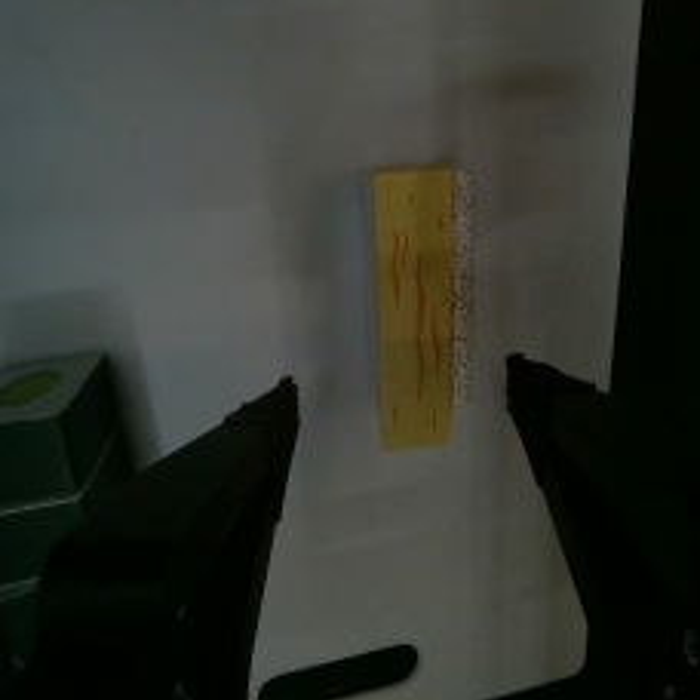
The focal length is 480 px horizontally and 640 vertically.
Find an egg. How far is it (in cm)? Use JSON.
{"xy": [419, 302], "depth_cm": 16.4}
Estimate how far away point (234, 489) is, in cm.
9.6
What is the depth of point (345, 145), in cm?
17.1
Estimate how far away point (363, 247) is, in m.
0.182
